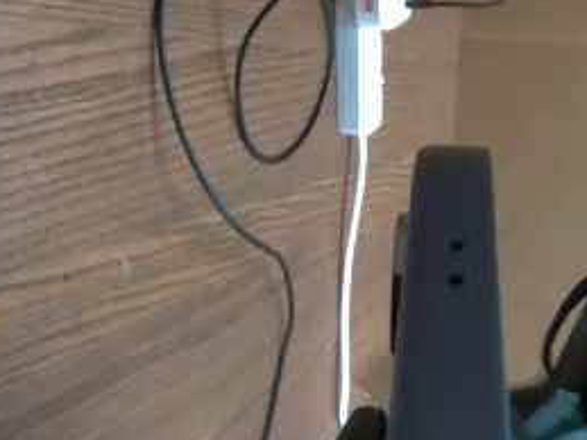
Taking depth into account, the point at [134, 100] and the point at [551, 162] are 75.2 cm apart.
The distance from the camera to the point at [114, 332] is 45.1 cm.
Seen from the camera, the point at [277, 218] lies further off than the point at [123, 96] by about 18.3 cm.
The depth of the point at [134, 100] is 44.0 cm.
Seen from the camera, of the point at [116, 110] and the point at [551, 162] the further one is the point at [551, 162].
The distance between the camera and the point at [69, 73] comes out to 39.1 cm.
